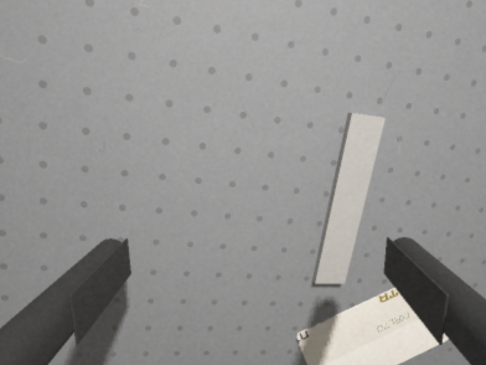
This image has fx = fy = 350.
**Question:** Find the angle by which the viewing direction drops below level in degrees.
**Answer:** 71

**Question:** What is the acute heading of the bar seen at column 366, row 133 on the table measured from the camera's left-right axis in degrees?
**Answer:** 82

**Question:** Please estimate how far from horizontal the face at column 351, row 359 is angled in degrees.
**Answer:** 0

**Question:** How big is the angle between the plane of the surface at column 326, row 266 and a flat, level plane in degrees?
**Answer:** 1

